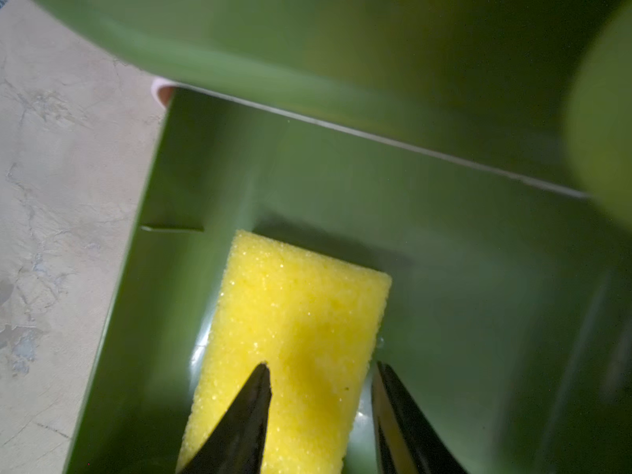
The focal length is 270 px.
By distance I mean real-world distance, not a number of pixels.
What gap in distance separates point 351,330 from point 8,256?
31.0 centimetres

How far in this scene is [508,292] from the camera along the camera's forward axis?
11.9cm

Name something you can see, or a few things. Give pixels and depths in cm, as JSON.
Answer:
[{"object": "sponge", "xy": [296, 328], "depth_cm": 11.7}, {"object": "open drawer", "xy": [145, 320], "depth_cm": 11.6}]

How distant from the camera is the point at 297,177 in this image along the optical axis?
139 mm

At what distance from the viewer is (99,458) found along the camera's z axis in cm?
11.1

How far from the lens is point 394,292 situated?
0.128 meters

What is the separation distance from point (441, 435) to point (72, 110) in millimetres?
374

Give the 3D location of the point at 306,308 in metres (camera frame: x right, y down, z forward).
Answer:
(-0.004, 0.029, 0.117)

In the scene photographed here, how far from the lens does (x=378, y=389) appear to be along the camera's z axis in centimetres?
9.3

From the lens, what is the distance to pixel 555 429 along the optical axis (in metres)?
0.111

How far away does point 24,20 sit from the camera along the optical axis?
0.280m

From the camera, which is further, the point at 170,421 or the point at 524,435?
the point at 170,421

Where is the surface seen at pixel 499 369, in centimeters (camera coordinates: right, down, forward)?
(8.3, 5.6, 11.8)

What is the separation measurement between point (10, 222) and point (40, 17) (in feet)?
0.663

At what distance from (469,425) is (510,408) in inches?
0.77

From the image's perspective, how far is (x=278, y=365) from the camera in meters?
0.117

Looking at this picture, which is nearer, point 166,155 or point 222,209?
point 166,155

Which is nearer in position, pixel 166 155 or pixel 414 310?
pixel 166 155
